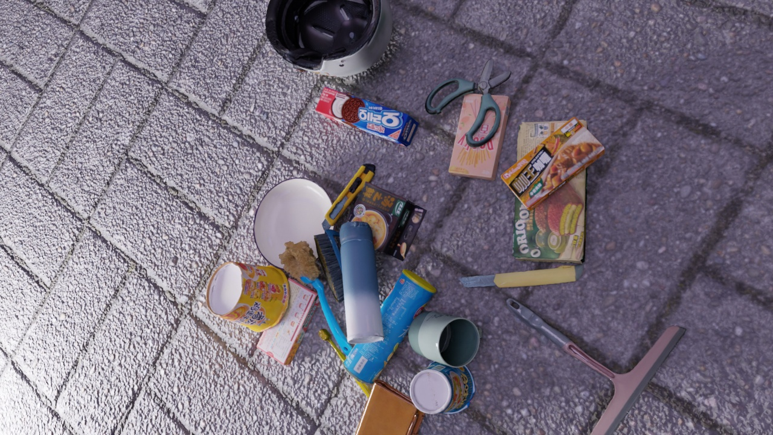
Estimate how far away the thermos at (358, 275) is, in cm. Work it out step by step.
Opposite edges: (353, 221), (364, 343)
Physical span parallel to the image plane ~ 21.8 cm
Span in pixels = sqrt((364 - 353)**2 + (343 - 221)**2) = 122 px
Focal length ~ 550 px
Distance from the camera = focal length * physical span / span in pixels = 550 * 21.8 / 122 = 98.3 cm
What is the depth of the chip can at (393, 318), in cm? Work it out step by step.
Opposite edges: (422, 278), (354, 377)
Physical span parallel to the image plane ~ 21.9 cm
Span in pixels = sqrt((422 - 354)**2 + (377 - 278)**2) = 120 px
Distance from the camera = focal length * physical span / span in pixels = 550 * 21.9 / 120 = 100.4 cm
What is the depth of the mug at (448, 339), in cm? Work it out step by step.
Opposite edges: (408, 338), (479, 338)
Physical span parallel to the image plane ~ 12.4 cm
Span in pixels = 479 - 408 = 71 px
Distance from the camera = focal length * physical span / span in pixels = 550 * 12.4 / 71 = 96.1 cm
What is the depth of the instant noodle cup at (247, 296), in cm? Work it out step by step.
Opposite edges: (205, 296), (289, 296)
Physical span parallel to the image plane ~ 16.6 cm
Span in pixels = 289 - 205 = 84 px
Distance from the camera = focal length * physical span / span in pixels = 550 * 16.6 / 84 = 108.7 cm
